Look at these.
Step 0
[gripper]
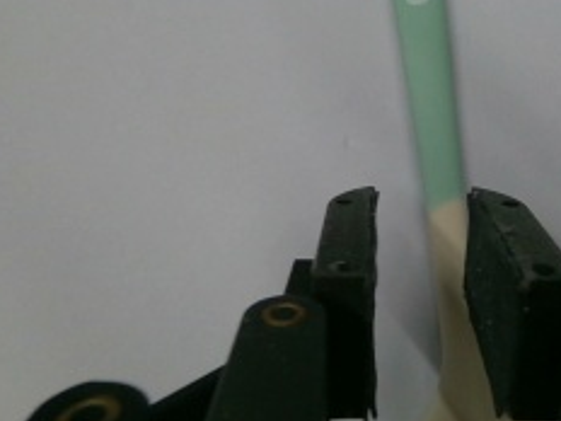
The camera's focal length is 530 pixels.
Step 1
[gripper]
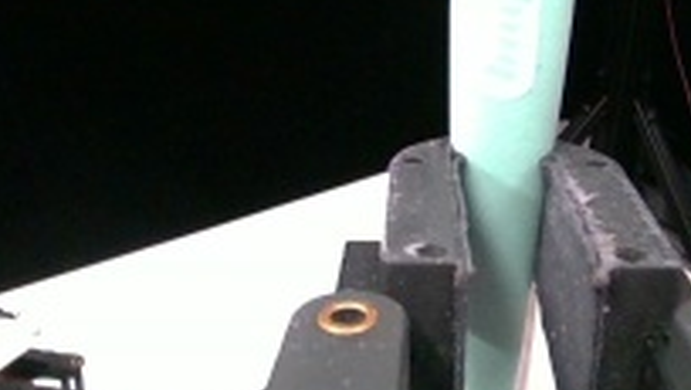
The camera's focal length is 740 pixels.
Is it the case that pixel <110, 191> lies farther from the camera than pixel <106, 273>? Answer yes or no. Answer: yes
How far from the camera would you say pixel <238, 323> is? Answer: In this image, the depth of pixel <238, 323> is roughly 0.561 m.
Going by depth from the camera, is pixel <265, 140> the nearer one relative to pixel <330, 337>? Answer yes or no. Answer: no
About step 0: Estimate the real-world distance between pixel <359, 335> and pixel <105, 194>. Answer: A straight line from pixel <359, 335> to pixel <105, 194> would be 0.111 m long.
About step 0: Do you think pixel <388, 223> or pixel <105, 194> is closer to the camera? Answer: Checking pixel <388, 223> against pixel <105, 194>, the one with less depth is pixel <388, 223>.
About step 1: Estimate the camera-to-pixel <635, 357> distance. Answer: From where the picture was taken, pixel <635, 357> is about 0.072 m away.
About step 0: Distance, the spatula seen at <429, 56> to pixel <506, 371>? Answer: The spatula seen at <429, 56> and pixel <506, 371> sit about 0.101 m from each other.
